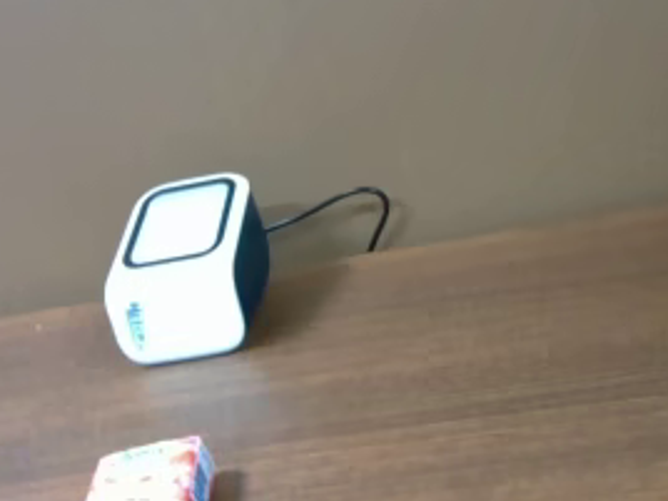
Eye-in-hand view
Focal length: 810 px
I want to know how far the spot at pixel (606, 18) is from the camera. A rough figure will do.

approximately 56 centimeters

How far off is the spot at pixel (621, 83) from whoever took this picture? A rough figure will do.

approximately 57 centimeters

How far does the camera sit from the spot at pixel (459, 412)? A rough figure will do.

approximately 43 centimeters

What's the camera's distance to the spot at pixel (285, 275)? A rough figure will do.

approximately 66 centimeters

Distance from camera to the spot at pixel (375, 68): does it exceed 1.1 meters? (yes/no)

no

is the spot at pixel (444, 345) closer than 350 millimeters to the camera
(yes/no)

no

